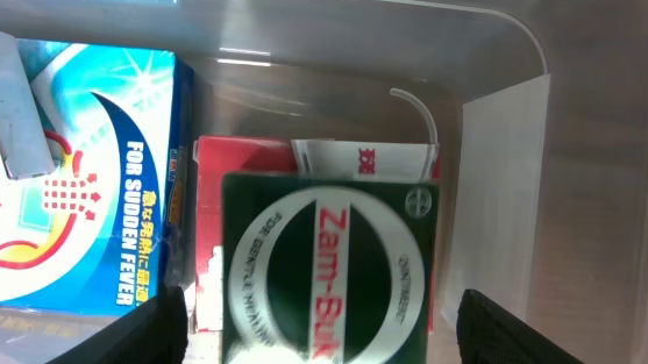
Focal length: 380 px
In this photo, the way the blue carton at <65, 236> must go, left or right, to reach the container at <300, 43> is right.
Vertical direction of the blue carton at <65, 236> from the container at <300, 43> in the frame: down
